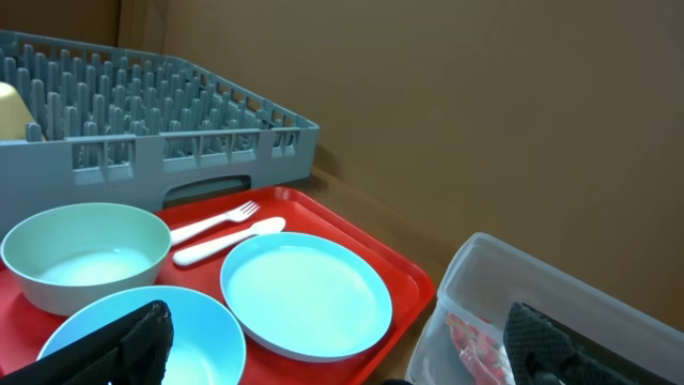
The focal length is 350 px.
- What's the depth of the spot at (282, 36) in this frame? Roughly is fine. Reply in plain English.
- It's roughly 73 cm from the lens.
- i need the depth for the spot at (442, 20)
Roughly is fine. Reply in plain English.
- About 56 cm from the camera.
- How much further away from here is the spot at (109, 55) than the spot at (467, 230)? Roughly is fine. Reply in plain English.
- 13 cm more distance.
- I need to know: is the spot at (118, 219) over 20 cm from the camera?
- Yes
- Is the spot at (655, 336) or is the spot at (603, 99) the farther one from the camera? Reply in plain English.
- The farther one is the spot at (603, 99).
- how far apart the spot at (603, 99) and the spot at (442, 20)
Roughly is fine. Reply in plain English.
- Just about 26 cm.
- How far is the spot at (118, 219) away from the spot at (467, 230)? Roughly is fine. Reply in plain English.
- About 52 cm.
